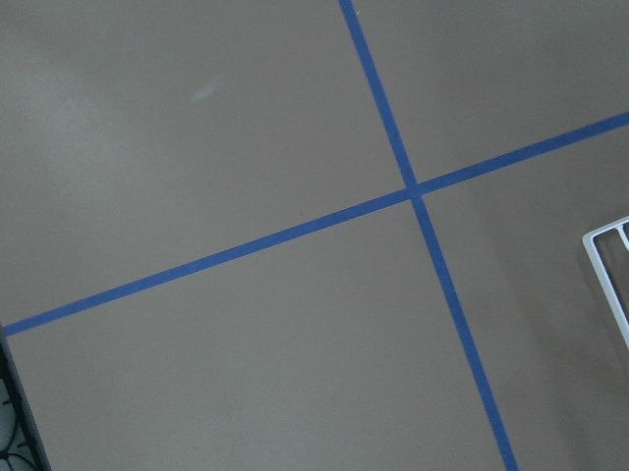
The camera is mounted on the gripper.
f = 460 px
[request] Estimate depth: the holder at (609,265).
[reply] approximately 38.0 centimetres
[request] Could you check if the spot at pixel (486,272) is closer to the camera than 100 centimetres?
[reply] yes
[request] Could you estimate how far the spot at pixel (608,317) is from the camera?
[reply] approximately 38.0 centimetres
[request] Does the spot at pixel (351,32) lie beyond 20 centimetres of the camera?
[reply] yes
